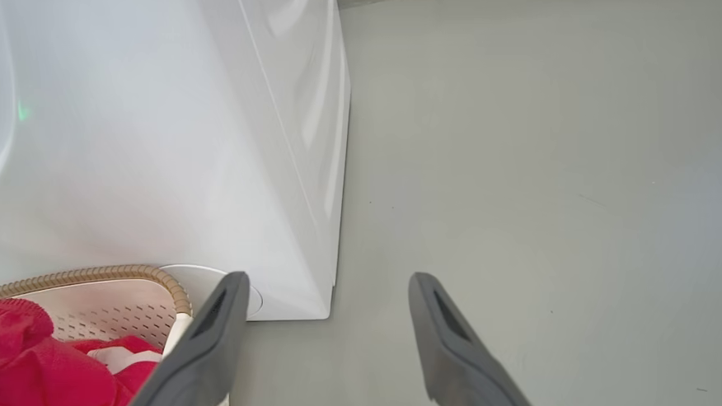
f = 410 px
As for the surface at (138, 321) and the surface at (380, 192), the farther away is the surface at (380, 192).
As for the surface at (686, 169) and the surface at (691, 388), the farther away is the surface at (686, 169).
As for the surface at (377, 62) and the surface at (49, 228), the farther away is the surface at (377, 62).
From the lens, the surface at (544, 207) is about 51.5 centimeters away.
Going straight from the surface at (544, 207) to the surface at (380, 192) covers 20.2 centimeters.
